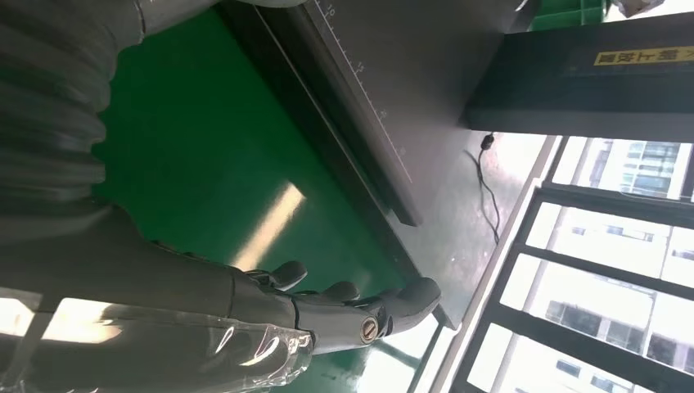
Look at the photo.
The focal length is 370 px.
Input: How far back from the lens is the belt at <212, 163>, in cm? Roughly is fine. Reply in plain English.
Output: About 28 cm from the camera.
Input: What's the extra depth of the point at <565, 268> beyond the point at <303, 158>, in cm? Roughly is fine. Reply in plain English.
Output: The point at <565, 268> is farther by 127 cm.
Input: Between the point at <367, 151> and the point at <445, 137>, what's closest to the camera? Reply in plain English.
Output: I'd say the point at <367, 151>.
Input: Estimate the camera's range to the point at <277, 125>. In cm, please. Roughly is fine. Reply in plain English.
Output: It's 31 cm away.
